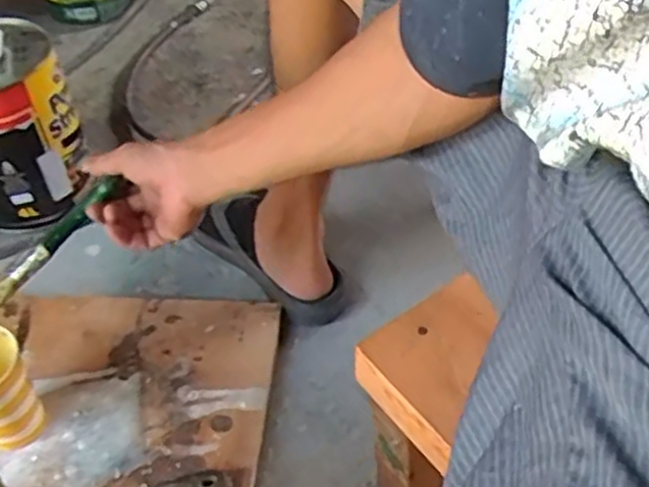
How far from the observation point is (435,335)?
54.5 cm

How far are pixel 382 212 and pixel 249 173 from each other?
423 millimetres

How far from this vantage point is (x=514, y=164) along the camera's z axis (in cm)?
46.0

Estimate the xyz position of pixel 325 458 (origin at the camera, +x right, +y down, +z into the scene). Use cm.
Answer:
(0.1, 20.8, 72.6)

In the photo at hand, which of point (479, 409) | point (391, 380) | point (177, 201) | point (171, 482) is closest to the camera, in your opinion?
point (479, 409)

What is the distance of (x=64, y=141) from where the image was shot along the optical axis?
934mm

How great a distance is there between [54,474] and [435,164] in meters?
0.476

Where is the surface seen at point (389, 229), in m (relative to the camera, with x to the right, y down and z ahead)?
(0.083, -0.017, 0.959)

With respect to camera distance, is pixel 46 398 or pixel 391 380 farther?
pixel 46 398

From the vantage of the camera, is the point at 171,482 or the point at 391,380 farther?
the point at 171,482

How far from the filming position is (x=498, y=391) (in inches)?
15.40

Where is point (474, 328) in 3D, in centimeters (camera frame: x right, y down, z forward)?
(10.9, 6.2, 54.7)

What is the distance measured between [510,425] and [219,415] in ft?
1.417

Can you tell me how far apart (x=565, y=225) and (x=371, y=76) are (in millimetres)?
167

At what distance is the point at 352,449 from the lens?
0.729 meters

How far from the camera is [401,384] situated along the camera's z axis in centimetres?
51.9

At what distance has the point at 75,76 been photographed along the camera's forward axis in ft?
3.983

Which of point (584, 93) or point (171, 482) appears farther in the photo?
point (171, 482)

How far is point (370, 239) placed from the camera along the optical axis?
949mm

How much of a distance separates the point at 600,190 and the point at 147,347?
1.897 ft

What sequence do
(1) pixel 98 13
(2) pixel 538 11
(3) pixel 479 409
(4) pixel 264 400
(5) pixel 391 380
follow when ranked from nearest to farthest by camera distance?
(2) pixel 538 11
(3) pixel 479 409
(5) pixel 391 380
(4) pixel 264 400
(1) pixel 98 13

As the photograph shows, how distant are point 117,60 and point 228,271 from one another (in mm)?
529

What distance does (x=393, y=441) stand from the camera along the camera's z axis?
0.592 metres
